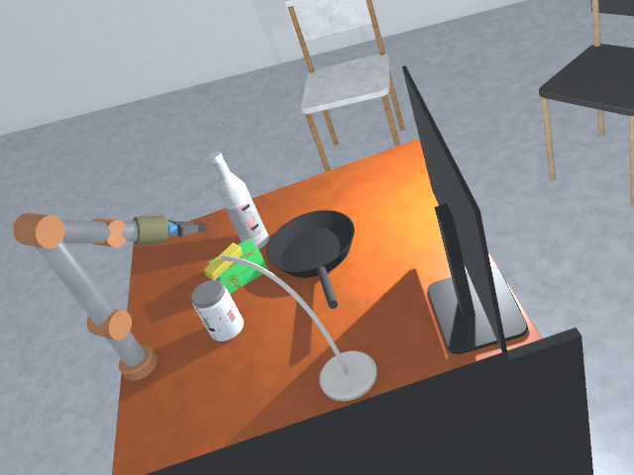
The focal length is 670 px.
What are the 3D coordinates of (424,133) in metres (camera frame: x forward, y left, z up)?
(1.328, -0.214, 0.208)

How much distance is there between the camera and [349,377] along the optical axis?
138.5cm

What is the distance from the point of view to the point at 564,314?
7.870ft

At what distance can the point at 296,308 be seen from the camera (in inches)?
63.75

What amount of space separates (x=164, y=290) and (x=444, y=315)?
795mm

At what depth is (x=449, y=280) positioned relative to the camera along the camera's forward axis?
152.2cm

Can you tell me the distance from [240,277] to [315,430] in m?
0.669

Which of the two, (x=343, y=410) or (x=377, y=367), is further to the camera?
(x=377, y=367)

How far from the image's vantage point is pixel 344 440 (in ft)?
3.796

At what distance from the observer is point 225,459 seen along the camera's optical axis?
1.133m

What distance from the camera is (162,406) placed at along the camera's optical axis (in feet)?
4.942

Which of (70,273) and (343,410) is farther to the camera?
(70,273)

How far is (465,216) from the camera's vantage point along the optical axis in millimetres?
1085

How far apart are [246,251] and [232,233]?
0.233m

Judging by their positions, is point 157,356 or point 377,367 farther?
point 157,356

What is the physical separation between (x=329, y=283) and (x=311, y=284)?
0.112 metres

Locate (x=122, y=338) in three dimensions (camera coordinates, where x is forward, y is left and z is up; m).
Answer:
(1.535, 0.448, -0.234)
